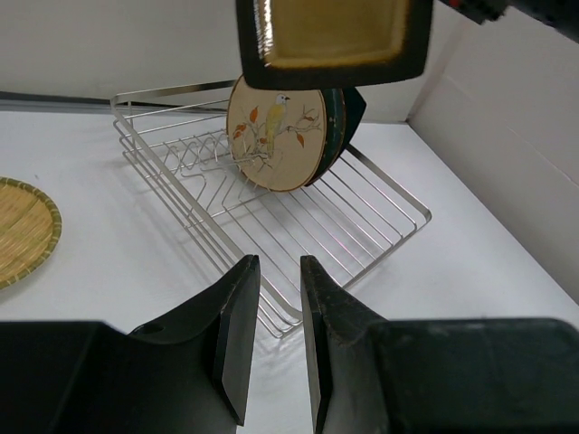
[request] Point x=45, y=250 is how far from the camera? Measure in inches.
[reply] 15.6 in
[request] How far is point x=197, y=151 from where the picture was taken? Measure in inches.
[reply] 24.7 in
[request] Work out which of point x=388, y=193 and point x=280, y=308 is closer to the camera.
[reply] point x=280, y=308
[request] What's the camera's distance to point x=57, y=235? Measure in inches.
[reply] 16.3 in
